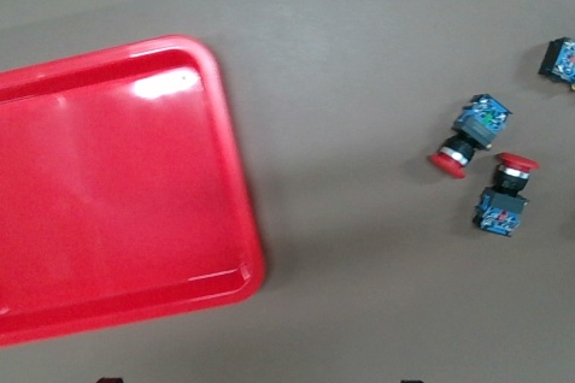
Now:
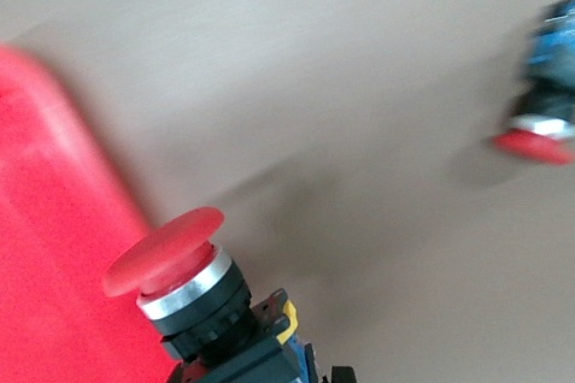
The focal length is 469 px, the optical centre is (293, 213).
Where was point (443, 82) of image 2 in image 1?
[411, 119]
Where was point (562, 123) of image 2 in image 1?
[463, 155]
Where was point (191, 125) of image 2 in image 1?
[274, 105]
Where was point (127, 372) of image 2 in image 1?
[194, 233]
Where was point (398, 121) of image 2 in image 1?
[382, 133]
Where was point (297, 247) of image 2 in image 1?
[310, 187]
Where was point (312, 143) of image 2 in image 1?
[334, 133]
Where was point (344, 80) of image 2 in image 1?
[359, 104]
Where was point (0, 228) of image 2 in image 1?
[157, 130]
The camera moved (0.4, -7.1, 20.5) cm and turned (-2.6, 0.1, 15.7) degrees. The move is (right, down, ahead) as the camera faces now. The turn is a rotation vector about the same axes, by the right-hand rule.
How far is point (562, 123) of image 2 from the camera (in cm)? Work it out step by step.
Match in image 1: (463, 155)
Lens distortion: small
With the camera's turn undone = (463, 155) rotated by (2.6, -0.1, -15.7) degrees = (438, 89)
Parallax in x = 438 - 562 = -124 px
Pixels from centre = 438 - 293 = 145 px
Depth = (focal length * move right - pixels from centre * move ahead) / parallax = (469 * 0.4 - 145 * 20.5) / (-124) = (187.6 - 2972.5) / (-124) = -2784.9 / (-124) = 22.5 cm
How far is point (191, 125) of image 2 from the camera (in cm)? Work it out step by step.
Match in image 1: (274, 105)
Lens distortion: small
With the camera's turn undone = (274, 105) rotated by (2.6, -0.1, -15.7) degrees = (241, 92)
Parallax in x = 241 - 191 = 50 px
Pixels from centre = 241 - 293 = -52 px
Depth = (focal length * move right - pixels from centre * move ahead) / parallax = (469 * 0.4 - (-52) * 20.5) / 50 = (187.6 - (-1066)) / 50 = 1253.6 / 50 = 25.1 cm
